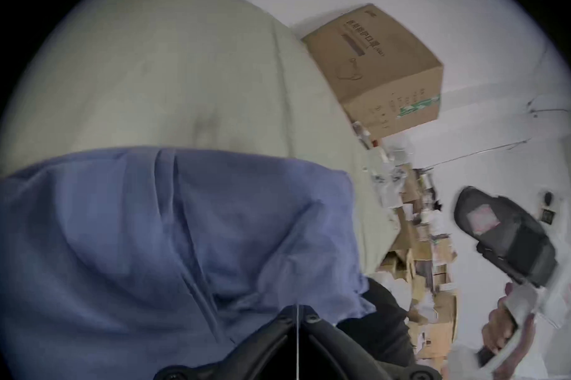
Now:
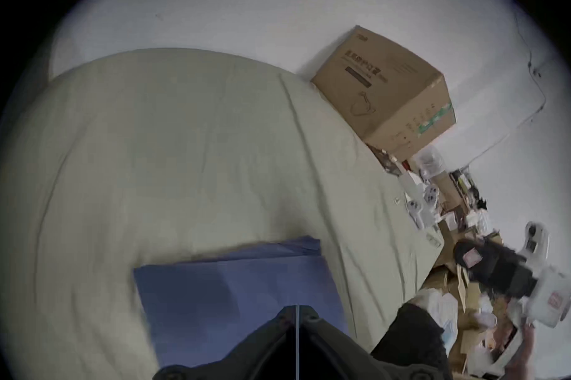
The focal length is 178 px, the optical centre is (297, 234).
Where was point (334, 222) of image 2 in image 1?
[296, 147]
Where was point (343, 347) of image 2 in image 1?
on the gripper
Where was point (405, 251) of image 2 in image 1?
[368, 219]
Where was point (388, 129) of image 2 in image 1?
[369, 99]
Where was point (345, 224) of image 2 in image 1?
[310, 156]
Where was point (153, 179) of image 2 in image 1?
out of view
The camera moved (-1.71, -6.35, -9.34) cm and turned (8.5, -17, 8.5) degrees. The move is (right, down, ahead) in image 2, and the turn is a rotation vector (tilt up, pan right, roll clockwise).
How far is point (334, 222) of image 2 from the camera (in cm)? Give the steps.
Match in image 1: (296, 147)
Lens distortion: too large to triangulate
Depth by eye ≈ 31.6 cm
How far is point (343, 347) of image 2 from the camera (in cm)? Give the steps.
Match in image 1: it moves with the camera, so can't triangulate
Depth by eye ≈ 6.1 cm
